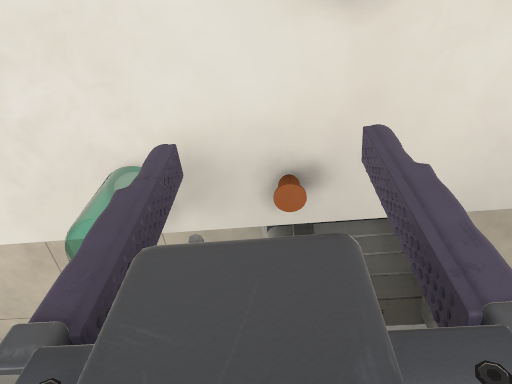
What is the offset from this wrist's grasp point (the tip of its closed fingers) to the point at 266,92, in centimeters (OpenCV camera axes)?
(0.6, -9.4, 25.6)

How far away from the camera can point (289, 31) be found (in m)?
0.389

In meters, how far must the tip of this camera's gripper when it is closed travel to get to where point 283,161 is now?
0.304

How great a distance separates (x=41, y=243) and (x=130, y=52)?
4.692 ft

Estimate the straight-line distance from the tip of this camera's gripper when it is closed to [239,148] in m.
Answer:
0.298

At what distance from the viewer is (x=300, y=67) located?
1.339 feet

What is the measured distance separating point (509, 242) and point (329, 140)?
140.0 cm

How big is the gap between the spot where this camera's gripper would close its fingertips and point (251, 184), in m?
0.322

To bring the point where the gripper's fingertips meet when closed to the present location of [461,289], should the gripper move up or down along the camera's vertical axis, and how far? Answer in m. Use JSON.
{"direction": "down", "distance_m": 0.039}

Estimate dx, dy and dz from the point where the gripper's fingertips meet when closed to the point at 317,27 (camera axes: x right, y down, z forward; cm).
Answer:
(5.7, -15.1, 21.9)

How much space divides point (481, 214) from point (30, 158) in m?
1.479

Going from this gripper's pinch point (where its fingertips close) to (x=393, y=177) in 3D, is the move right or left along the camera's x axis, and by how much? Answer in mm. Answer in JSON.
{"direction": "right", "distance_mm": 39}

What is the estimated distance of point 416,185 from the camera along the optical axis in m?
0.115

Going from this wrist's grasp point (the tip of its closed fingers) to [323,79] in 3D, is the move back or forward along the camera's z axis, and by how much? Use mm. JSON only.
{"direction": "forward", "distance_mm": 247}

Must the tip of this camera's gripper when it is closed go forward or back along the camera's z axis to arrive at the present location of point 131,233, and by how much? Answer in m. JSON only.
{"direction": "back", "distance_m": 0.055}

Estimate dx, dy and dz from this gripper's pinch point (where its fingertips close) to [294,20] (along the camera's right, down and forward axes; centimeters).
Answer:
(3.3, -15.7, 21.6)

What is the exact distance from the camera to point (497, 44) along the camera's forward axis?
38.9 centimetres

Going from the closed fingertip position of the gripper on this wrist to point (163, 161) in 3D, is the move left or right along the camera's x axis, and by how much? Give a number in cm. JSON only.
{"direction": "left", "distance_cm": 4.3}

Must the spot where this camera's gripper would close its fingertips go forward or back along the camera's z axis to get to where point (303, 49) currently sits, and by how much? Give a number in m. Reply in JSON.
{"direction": "forward", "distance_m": 0.230}

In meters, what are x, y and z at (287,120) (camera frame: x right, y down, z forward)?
(0.037, -0.084, 0.441)
